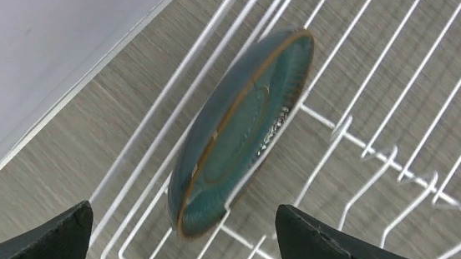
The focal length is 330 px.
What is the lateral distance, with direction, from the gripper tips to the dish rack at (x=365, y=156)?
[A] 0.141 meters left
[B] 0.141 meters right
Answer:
B
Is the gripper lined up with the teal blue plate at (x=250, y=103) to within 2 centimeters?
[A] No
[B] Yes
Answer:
A
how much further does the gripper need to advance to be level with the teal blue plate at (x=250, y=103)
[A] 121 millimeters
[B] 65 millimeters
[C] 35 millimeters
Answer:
B
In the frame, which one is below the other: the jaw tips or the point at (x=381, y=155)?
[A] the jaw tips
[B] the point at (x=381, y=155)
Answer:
A
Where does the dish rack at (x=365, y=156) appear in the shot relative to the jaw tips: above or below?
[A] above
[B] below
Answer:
A
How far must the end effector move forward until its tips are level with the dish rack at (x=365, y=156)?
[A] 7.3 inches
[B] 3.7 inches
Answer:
B
